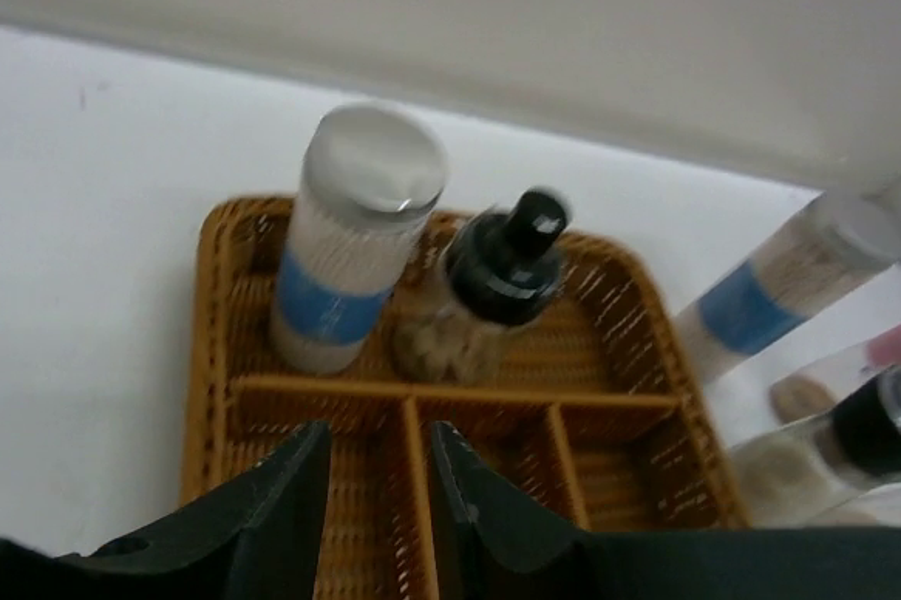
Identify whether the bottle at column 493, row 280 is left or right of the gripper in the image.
It's right for the bottle at column 493, row 280.
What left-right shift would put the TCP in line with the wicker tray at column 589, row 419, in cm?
I'd say 11.9 cm to the right.
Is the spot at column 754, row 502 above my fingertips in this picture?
No.
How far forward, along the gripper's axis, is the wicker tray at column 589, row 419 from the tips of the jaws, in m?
The wicker tray at column 589, row 419 is 0.119 m ahead.
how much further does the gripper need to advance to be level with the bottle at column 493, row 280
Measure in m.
Something like 0.132 m.
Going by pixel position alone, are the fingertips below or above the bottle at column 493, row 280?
The fingertips appear below the bottle at column 493, row 280 in the photo.
